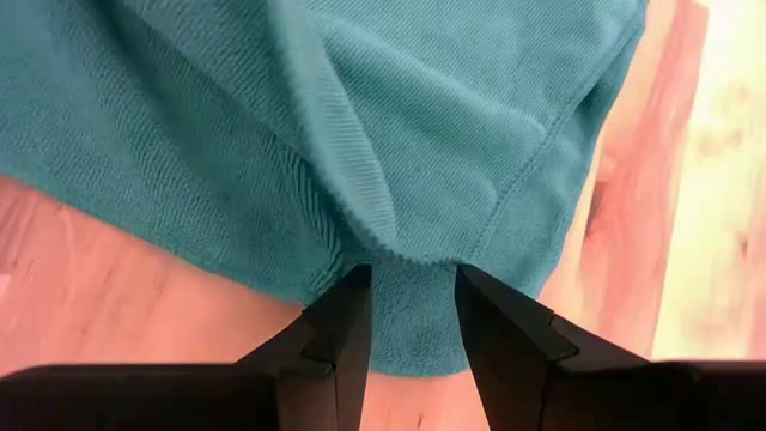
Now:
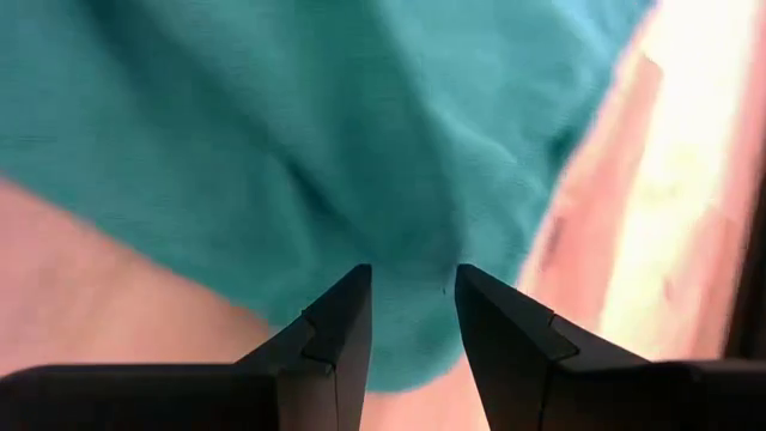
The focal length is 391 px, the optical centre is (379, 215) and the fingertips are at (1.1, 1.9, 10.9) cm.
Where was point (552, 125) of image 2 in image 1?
[579, 83]
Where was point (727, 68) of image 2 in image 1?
out of view
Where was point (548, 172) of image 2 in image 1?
[583, 135]
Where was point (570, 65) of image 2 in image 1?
[593, 19]
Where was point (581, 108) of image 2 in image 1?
[610, 61]
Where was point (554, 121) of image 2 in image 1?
[581, 78]
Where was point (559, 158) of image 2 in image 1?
[592, 119]
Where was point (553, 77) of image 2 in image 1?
[575, 33]
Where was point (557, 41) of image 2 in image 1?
out of view
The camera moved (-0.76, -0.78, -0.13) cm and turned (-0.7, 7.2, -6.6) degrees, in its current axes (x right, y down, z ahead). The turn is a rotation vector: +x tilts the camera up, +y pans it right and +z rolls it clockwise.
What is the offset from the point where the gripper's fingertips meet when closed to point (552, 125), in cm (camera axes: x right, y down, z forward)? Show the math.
Match in image 1: (579, 83)
Lens distortion: small
Corrected for the turn = (579, 83) rotated by (0.7, -7.2, 6.6) degrees = (534, 105)
Shift in y = 105 - 125 = -20 px
Pixels from centre = 105 - 215 = -110 px
Depth = (focal length * move down - pixels from centre * move ahead) / shift = (391 * (-0.78) - (-110) * (-0.13)) / (-20) = (-304.98 - 14.3) / (-20) = -319.28 / (-20) = 16.0 cm
Right of the camera = (x - centre x) * depth / focal length = (552 - 379) * 16.0 / 391 = 7.1 cm
Down from the camera = (y - centre y) * depth / focal length = (125 - 215) * 16.0 / 391 = -3.7 cm
Offset = (right, down, depth) - fingertips = (7.1, -3.7, 16.0) - (1.1, 1.9, 10.9) = (6.0, -5.6, 5.1) cm
Is that point where the fingertips would close? no
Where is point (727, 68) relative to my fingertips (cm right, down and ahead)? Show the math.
Match in image 1: out of view, so can't triangulate
Depth ≈ 23.1 cm
Right of the camera ≈ 20.8 cm
Down from the camera ≈ -8.8 cm
Offset = (right, down, depth) - fingertips = (20.8, -8.8, 23.1) - (1.1, 1.9, 10.9) = (19.7, -10.7, 12.2) cm
Is that point where the fingertips would close? no
